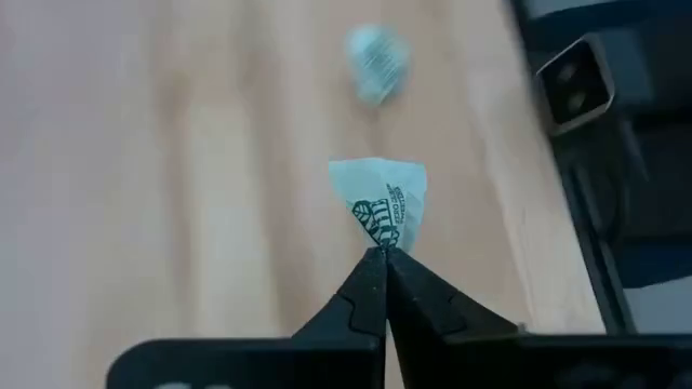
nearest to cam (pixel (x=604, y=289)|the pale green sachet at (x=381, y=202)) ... The pale green sachet at (x=381, y=202).
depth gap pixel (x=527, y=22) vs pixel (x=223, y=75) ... 1.4 inches.
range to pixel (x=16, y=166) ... 7.0 inches.
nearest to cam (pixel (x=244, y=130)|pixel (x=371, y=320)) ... Pixel (x=371, y=320).
